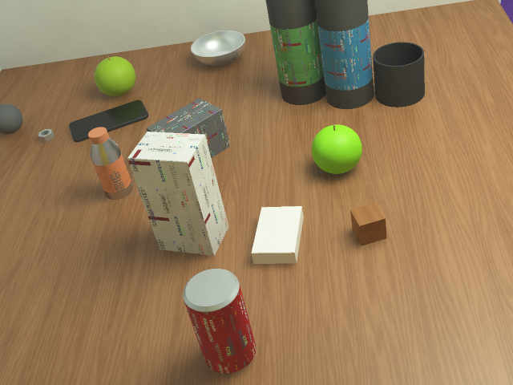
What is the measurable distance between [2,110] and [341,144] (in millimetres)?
703

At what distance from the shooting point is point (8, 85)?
1546 mm

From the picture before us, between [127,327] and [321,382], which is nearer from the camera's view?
[321,382]

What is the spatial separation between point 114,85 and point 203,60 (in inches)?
7.59

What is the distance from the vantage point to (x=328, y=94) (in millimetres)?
1241

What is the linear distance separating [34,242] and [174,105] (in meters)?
0.414

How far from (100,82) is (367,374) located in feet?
2.809

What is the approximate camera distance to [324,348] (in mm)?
828

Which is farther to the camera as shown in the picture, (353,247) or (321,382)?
(353,247)

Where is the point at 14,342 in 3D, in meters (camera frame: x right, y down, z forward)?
(-0.331, 0.205, 0.922)

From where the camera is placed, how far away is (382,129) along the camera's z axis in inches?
45.83

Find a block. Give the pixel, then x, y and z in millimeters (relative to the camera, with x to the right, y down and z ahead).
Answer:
(368,224), at (154, 44, 932)

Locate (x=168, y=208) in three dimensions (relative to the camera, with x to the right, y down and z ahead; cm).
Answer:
(-12.4, 2.2, 95.2)

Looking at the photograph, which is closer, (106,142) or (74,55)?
(106,142)

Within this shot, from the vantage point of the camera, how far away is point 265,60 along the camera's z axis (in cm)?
143.0

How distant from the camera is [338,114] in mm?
1224

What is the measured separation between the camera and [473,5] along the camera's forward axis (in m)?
1.466

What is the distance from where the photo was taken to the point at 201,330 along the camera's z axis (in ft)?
2.542

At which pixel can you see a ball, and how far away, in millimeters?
(10, 119), 1333 millimeters
